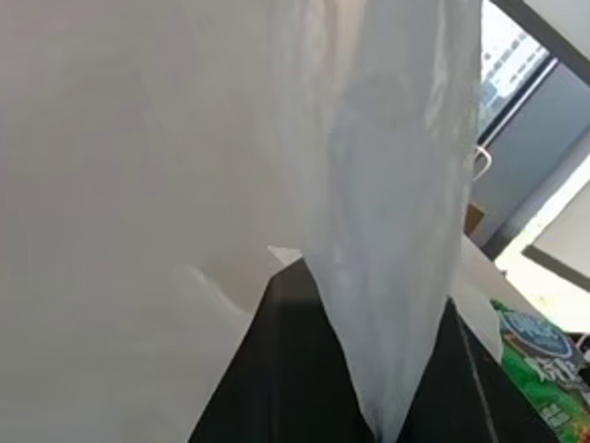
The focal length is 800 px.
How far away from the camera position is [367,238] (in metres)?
0.07

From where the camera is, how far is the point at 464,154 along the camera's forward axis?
7.3 centimetres

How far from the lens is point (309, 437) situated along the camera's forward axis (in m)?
0.06

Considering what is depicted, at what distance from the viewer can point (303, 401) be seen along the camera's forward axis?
63 millimetres

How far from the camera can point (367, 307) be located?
6.9 centimetres

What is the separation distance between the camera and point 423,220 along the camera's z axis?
71 millimetres

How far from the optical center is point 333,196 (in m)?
0.07
